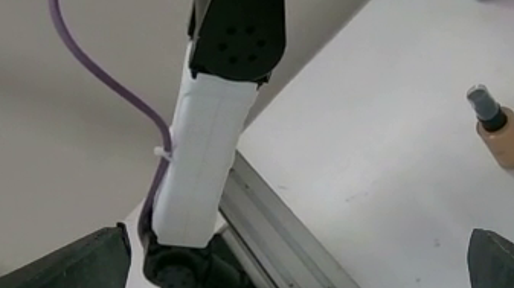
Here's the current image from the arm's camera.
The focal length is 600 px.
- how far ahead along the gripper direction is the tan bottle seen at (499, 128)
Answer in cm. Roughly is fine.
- 29 centimeters
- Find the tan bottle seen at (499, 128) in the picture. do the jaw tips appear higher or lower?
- Lower
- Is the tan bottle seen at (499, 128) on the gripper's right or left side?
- Right
